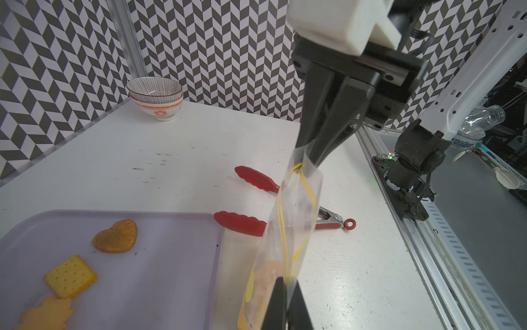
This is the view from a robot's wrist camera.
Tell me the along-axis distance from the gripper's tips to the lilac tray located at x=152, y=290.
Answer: About 82 mm.
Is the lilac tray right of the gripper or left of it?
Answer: Left.
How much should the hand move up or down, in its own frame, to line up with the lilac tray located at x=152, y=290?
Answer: 141 mm down.
